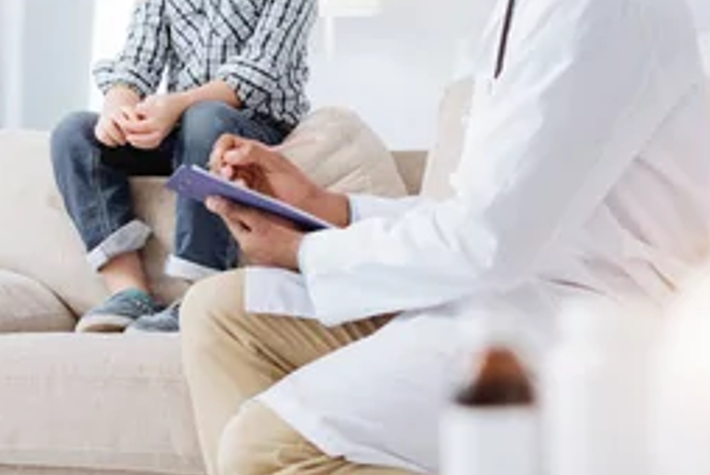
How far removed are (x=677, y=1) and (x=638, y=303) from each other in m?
0.31

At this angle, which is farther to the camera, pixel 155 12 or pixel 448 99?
pixel 155 12

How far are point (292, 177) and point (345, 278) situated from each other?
0.29 m

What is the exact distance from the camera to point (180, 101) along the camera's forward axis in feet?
12.1

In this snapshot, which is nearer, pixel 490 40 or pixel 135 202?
pixel 490 40

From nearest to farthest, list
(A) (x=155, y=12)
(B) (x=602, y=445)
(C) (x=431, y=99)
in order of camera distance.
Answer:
(B) (x=602, y=445) → (A) (x=155, y=12) → (C) (x=431, y=99)

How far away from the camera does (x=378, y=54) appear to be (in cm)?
631

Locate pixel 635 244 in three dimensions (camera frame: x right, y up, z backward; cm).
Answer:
(28, -1, -219)

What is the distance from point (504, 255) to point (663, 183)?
0.70ft

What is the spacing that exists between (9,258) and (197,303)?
1200 millimetres

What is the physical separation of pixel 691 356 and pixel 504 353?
0.26 meters

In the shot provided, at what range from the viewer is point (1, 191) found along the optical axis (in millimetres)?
3735

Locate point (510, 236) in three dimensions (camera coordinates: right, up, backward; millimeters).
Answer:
(150, 1, -2088)

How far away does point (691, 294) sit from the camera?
1065mm

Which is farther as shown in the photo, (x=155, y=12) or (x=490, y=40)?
(x=155, y=12)

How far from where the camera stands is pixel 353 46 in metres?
6.33

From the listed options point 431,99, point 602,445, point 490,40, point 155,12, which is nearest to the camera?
point 602,445

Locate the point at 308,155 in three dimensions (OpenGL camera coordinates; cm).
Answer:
(-7, 13, -348)

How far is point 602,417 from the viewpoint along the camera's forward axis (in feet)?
4.22

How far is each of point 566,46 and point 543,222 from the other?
17 cm

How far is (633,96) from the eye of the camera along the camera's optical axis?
214 cm

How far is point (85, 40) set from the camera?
20.6ft

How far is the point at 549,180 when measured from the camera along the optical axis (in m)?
2.09
